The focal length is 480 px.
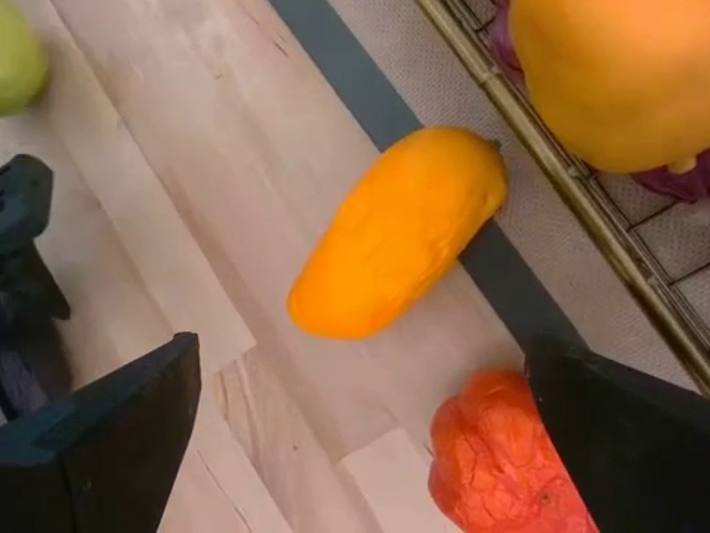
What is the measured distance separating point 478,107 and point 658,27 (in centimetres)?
13.4

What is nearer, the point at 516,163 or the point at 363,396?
the point at 516,163

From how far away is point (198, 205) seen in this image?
28.3cm

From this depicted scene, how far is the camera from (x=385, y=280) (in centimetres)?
20.0

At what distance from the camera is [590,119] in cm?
11.9

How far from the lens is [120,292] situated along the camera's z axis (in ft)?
0.994

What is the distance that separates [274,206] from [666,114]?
19.5cm

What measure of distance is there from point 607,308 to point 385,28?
0.173 metres

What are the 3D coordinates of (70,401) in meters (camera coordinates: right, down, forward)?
(-0.043, 0.020, 0.069)

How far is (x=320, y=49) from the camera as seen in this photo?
0.257 meters

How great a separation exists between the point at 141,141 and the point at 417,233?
19.8cm

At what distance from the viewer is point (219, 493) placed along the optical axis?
0.939ft

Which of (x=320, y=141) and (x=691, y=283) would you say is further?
(x=320, y=141)

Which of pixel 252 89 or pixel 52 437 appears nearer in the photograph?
pixel 52 437

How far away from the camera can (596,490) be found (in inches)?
3.41

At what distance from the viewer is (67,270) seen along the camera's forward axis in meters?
0.316

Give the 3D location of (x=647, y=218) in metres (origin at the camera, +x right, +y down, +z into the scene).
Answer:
(0.125, -0.021, 0.213)

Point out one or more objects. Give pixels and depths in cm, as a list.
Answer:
- yellow-orange fruit (397,230): 19.7 cm
